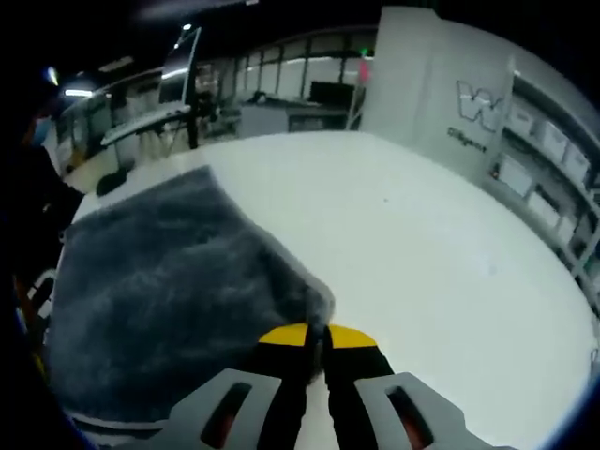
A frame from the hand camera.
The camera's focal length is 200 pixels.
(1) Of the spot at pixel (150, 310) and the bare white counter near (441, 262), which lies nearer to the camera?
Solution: spot at pixel (150, 310)
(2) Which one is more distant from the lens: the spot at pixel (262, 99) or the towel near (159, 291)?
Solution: spot at pixel (262, 99)
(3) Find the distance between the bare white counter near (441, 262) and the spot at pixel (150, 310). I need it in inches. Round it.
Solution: 13
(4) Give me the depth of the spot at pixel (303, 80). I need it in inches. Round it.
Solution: 125
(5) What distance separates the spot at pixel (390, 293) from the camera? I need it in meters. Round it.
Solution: 0.18
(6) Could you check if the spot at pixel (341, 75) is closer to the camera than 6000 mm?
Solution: Yes.
